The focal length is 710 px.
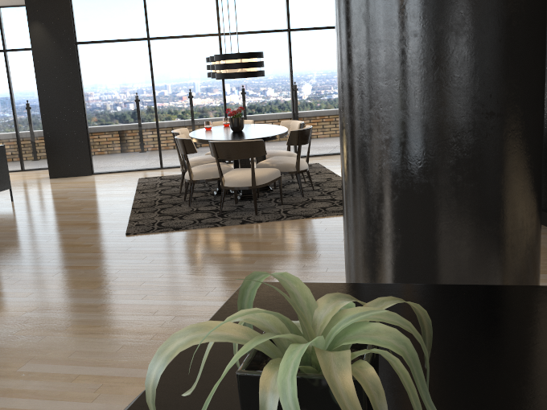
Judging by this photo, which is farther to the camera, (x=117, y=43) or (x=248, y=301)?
(x=117, y=43)

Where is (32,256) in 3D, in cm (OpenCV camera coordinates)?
(-217, 47, 638)

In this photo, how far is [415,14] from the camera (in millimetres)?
2337

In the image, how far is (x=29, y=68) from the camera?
12.1 metres

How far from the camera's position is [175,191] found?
919cm

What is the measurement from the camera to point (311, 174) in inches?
390

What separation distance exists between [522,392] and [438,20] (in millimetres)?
1592

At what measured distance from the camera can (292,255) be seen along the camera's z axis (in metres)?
5.87

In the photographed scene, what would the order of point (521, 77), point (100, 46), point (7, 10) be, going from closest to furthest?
1. point (521, 77)
2. point (100, 46)
3. point (7, 10)

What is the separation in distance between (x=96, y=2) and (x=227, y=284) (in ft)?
23.6

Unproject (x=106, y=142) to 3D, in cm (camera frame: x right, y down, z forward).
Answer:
(-265, -99, 1134)

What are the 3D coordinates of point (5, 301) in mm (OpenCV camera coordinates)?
(-1943, 703, 5119)

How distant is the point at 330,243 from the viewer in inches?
243

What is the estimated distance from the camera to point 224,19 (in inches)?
442

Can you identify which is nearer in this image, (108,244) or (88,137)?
(108,244)

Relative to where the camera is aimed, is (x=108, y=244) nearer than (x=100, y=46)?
Yes

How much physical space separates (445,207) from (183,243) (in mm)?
4306

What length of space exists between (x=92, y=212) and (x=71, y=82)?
3.51 meters

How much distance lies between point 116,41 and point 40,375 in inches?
318

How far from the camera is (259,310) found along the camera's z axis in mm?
832

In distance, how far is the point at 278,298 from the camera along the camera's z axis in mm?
1510

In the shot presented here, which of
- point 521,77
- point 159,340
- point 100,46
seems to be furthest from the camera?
point 100,46

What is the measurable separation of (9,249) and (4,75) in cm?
630
